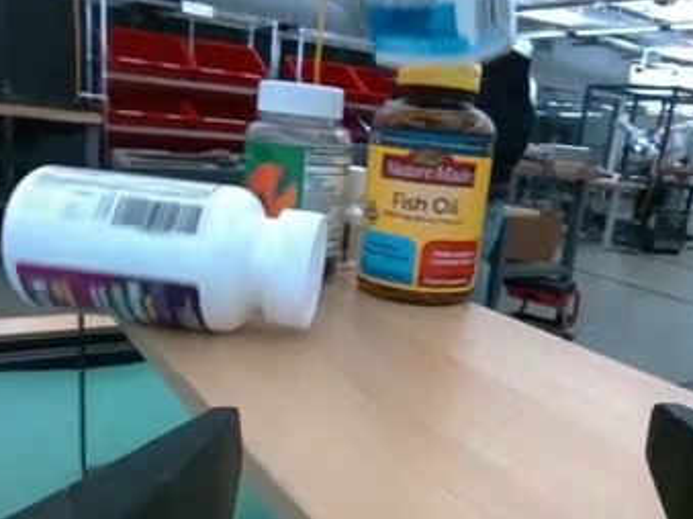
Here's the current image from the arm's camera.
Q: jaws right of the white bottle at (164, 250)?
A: Yes
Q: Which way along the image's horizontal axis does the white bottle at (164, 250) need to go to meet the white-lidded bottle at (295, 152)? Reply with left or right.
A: Right
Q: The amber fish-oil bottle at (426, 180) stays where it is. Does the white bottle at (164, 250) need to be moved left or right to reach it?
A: Right
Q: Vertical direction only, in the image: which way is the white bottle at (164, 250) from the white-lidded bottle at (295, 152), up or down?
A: Down
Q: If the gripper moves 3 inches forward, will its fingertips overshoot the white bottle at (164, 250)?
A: No
